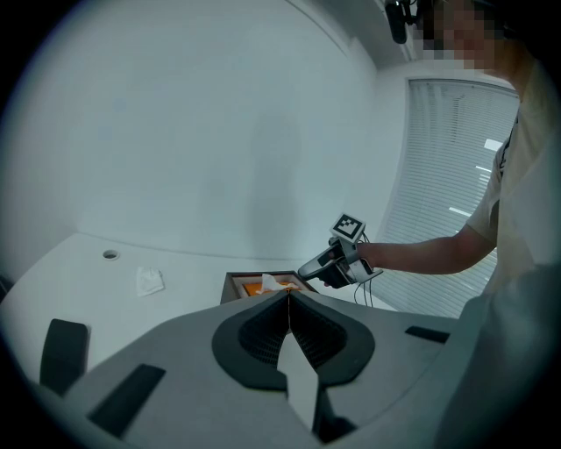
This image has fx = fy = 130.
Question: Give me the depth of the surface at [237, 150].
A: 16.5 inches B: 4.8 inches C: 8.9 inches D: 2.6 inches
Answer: A: 16.5 inches

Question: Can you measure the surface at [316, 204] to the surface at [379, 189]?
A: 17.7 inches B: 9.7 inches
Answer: A: 17.7 inches

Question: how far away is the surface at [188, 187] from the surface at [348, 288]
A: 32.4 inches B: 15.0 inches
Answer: A: 32.4 inches

